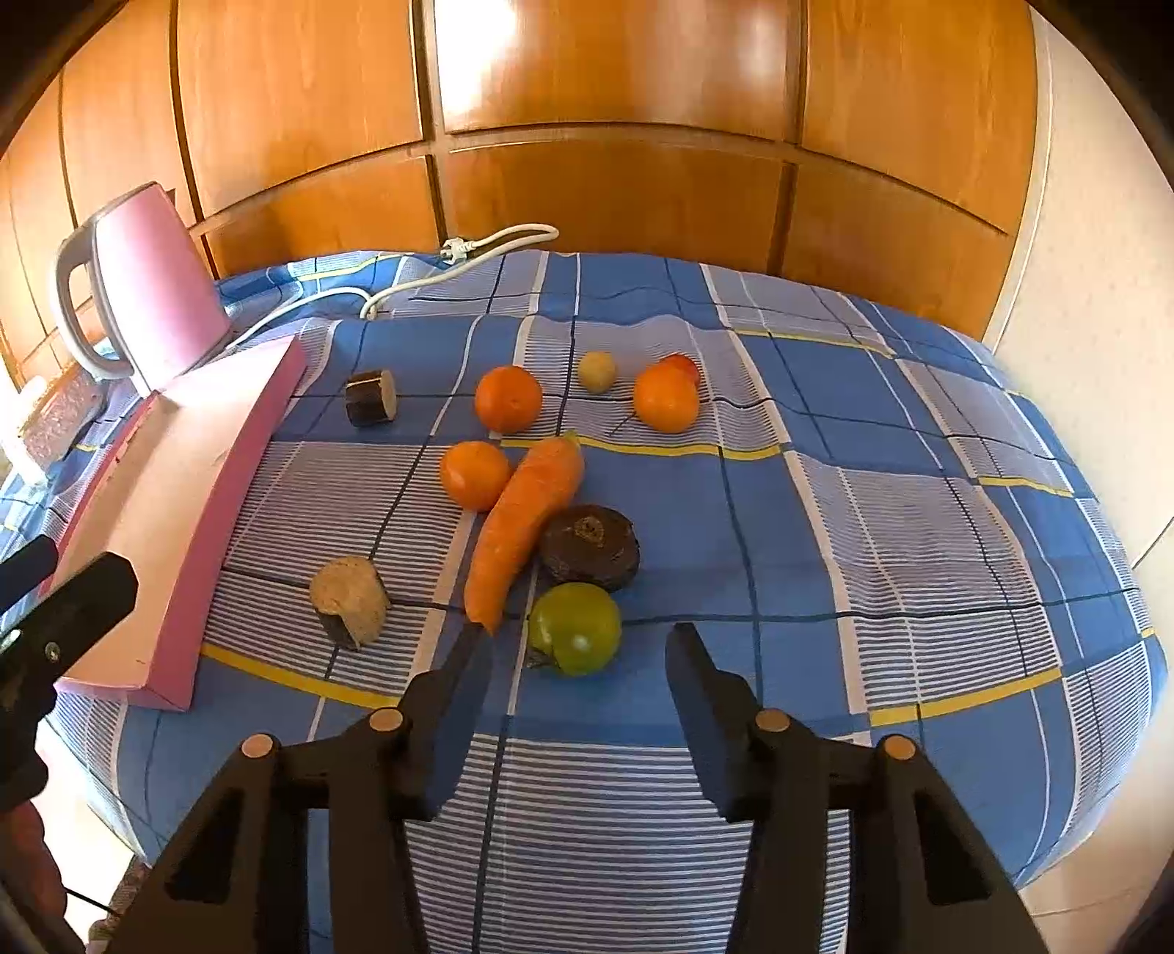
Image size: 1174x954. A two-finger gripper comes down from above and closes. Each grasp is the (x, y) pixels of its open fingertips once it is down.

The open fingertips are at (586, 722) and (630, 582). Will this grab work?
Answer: No

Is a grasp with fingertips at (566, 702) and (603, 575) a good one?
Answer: No

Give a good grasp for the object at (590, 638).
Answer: [[499, 641], [647, 636]]

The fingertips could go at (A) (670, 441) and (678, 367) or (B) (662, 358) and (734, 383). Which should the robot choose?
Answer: A

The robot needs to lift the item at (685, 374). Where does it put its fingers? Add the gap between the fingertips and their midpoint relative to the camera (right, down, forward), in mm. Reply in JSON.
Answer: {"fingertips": [[616, 393], [713, 404]], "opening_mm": 60, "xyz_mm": [54, -69, 264]}

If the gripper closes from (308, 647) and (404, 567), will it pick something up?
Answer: Yes

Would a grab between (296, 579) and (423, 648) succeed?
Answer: Yes

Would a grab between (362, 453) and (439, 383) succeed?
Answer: No

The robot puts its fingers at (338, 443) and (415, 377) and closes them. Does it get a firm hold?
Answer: Yes

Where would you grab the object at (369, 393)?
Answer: [[335, 423], [414, 391]]

